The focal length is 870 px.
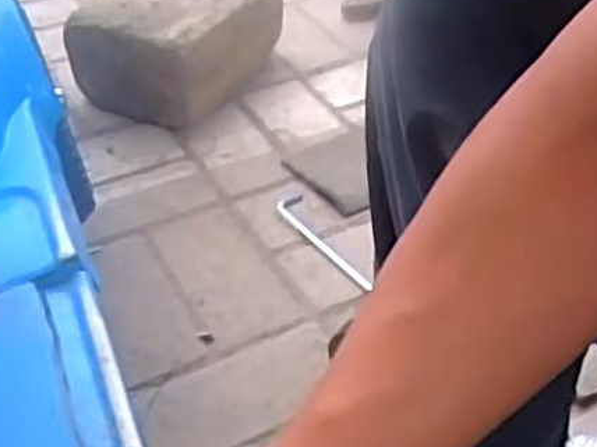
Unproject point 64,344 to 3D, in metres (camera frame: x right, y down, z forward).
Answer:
(-0.137, 0.069, 0.528)

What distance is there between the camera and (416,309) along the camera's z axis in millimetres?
331

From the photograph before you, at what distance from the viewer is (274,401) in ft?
2.570

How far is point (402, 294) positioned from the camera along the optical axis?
0.338 metres

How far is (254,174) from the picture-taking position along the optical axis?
40.26 inches

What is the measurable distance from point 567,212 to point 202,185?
72.6cm

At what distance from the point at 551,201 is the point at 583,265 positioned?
26mm

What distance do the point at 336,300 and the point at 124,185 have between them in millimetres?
299

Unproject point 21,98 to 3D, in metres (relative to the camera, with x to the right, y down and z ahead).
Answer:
(-0.213, -0.098, 0.668)

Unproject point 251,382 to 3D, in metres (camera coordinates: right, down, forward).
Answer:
(-0.041, 0.139, 0.803)

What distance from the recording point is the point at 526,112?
0.315m

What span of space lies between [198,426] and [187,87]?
0.452 meters

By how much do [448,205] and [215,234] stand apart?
0.638m

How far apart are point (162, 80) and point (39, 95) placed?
364 millimetres

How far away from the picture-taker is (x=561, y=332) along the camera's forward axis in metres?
0.320

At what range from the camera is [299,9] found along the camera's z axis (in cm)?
131.9

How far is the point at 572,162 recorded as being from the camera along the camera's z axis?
0.978 ft

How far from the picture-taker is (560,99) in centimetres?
30.2
